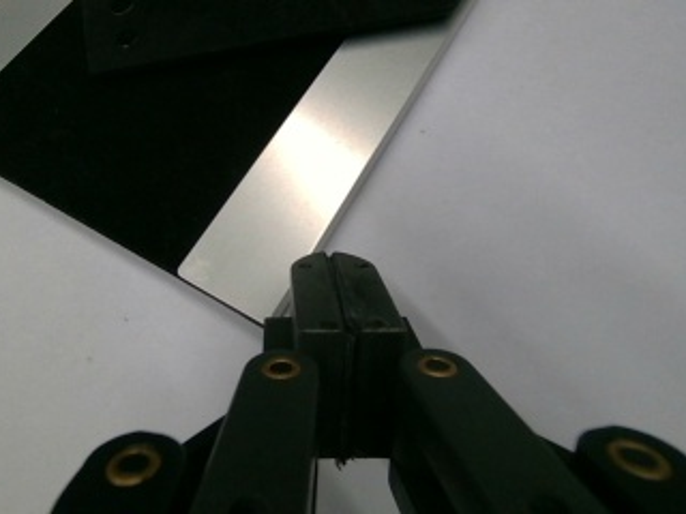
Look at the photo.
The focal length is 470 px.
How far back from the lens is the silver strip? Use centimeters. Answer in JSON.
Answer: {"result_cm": 14}
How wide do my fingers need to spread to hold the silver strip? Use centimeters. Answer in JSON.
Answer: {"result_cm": 3}
